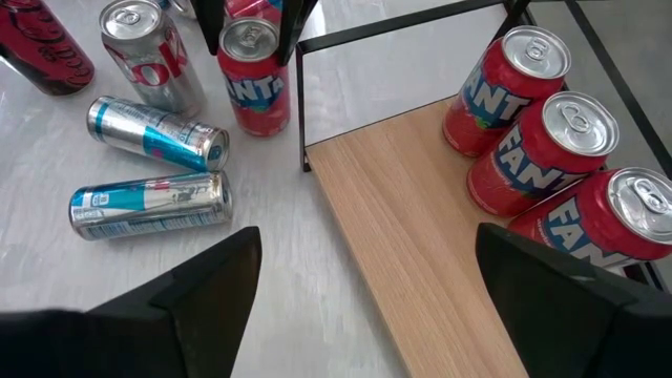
depth reading for the spot at column 491, row 347 = 0.293m.
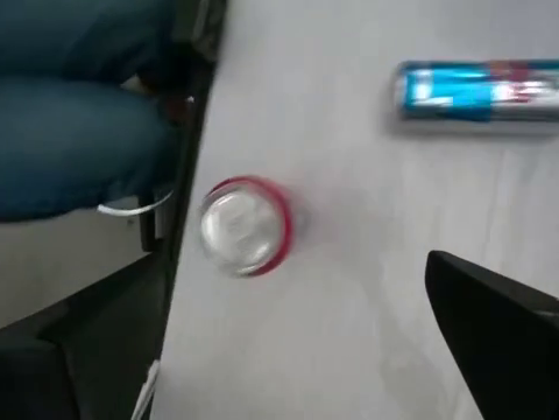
depth reading for the spot at column 200, row 306 = 0.362m.
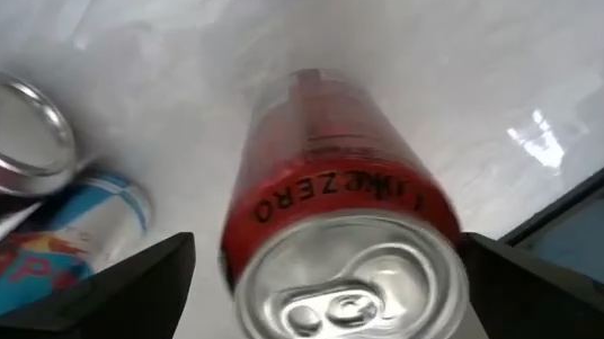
depth reading for the spot at column 103, row 1 = 0.162m.
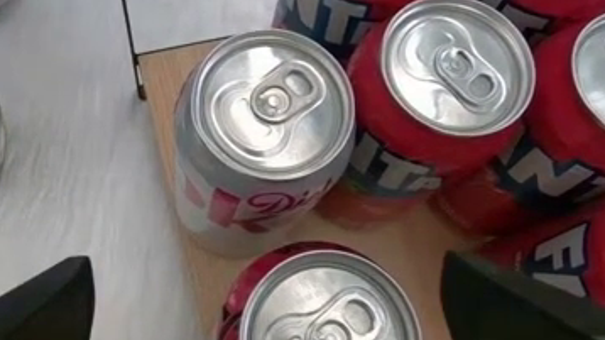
depth reading for the spot at column 14, row 41 = 0.346m.
